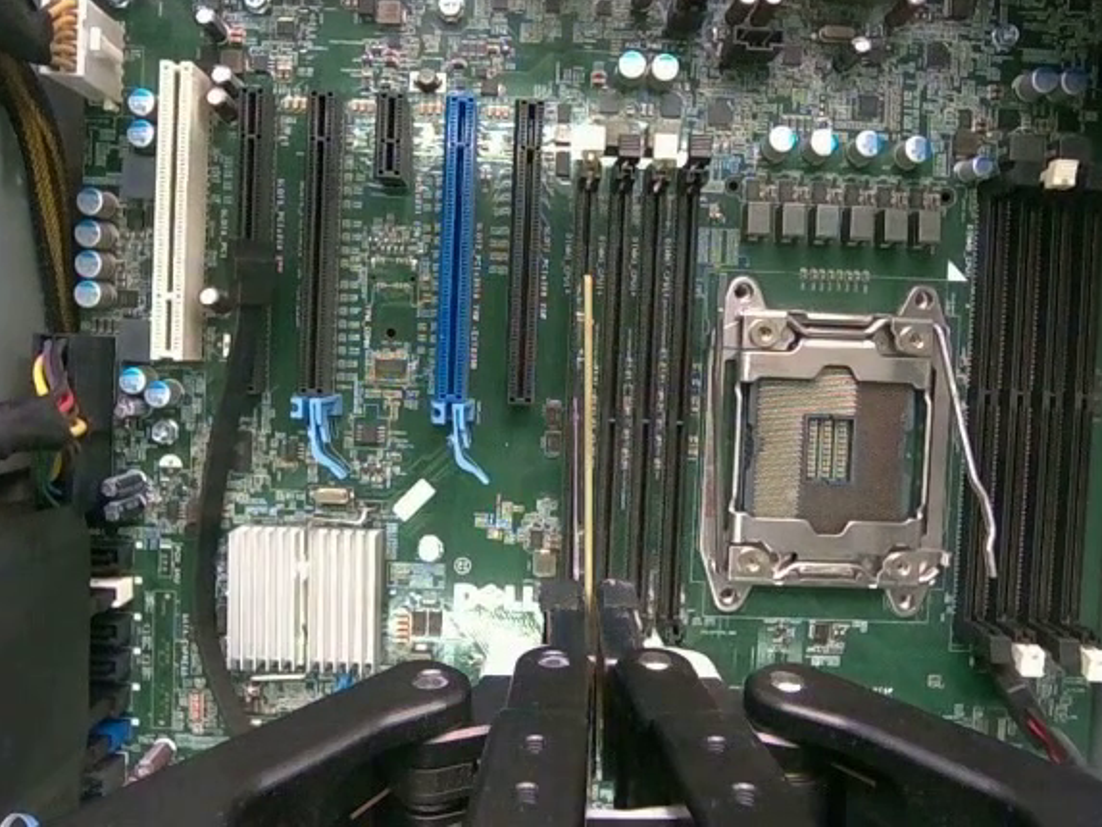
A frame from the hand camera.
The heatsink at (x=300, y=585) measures 1.8 in across.
